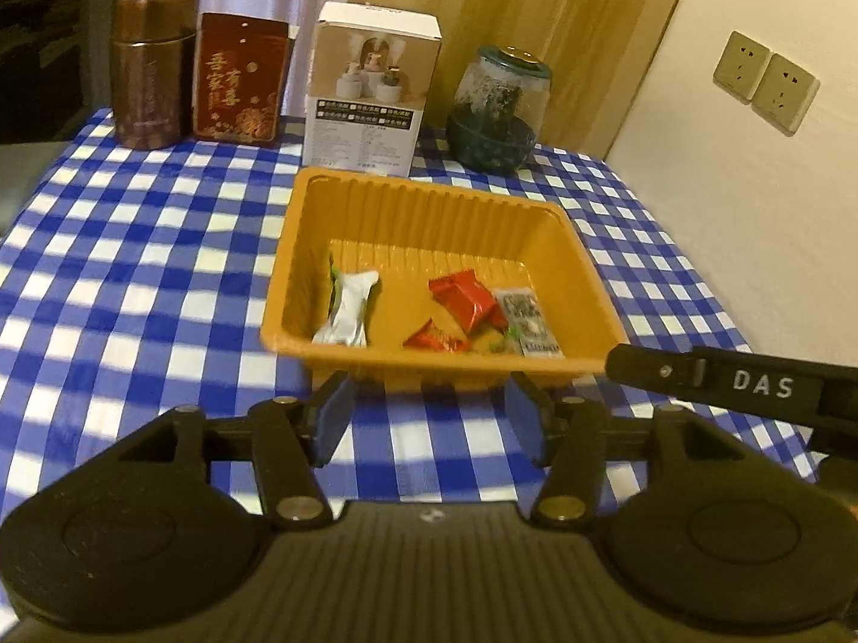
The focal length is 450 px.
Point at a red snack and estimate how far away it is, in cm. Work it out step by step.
Position in the image: (458, 293)
Endpoints: (447, 309), (480, 283)
Span in the image = sqrt((480 - 447)^2 + (309 - 283)^2) = 42 px
Actual span: about 3.7 cm
Distance from the camera = focal length * actual span / span in the image = 450 * 3.7 / 42 = 39.6 cm
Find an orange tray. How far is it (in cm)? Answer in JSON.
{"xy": [414, 231], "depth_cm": 43.9}
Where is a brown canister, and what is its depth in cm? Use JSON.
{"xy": [155, 20], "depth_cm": 36.4}
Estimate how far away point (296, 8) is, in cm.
116.0
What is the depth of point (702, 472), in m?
0.061
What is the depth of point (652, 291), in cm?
50.3
